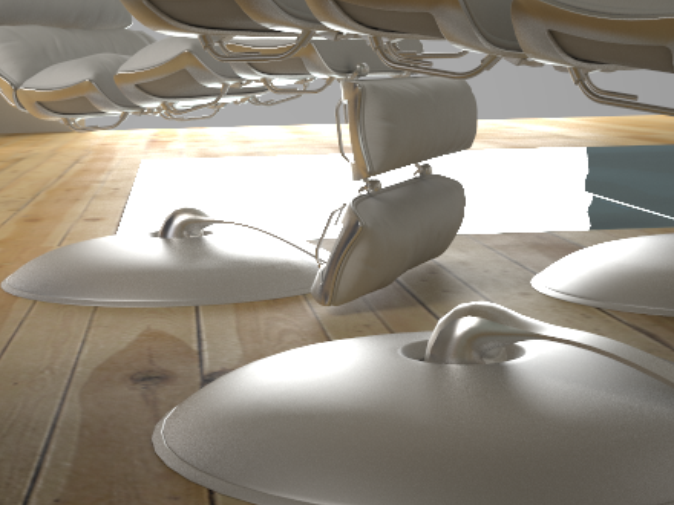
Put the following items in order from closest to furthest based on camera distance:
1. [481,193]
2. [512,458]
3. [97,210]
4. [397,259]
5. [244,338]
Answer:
1. [512,458]
2. [244,338]
3. [397,259]
4. [97,210]
5. [481,193]

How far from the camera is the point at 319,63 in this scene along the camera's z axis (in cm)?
174

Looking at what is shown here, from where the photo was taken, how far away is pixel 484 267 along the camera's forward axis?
7.10ft

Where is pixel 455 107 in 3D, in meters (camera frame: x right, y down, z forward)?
(0.18, -0.21, 2.01)

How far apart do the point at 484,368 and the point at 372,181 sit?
0.72m

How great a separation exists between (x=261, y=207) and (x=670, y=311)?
1.53 metres

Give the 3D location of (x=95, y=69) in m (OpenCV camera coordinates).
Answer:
(-0.33, -0.25, 1.84)

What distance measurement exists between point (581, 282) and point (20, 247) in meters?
1.12

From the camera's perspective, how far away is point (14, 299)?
6.34 ft

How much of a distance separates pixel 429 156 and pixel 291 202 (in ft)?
4.21

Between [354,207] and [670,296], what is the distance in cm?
41

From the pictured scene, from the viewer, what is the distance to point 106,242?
2074mm

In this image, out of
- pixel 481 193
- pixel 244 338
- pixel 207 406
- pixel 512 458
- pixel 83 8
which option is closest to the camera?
pixel 512 458

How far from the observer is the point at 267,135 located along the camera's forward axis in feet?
21.2

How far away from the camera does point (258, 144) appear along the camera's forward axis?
18.7 feet

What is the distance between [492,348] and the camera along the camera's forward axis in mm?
1186

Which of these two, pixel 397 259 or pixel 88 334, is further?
pixel 397 259

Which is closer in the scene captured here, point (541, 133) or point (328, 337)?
point (328, 337)

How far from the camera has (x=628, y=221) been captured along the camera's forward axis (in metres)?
2.73

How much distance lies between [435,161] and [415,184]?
7.98 ft

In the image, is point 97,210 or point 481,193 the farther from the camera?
point 481,193

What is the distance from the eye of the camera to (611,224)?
2685mm

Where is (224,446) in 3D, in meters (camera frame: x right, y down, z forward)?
(-0.09, 0.15, 1.09)
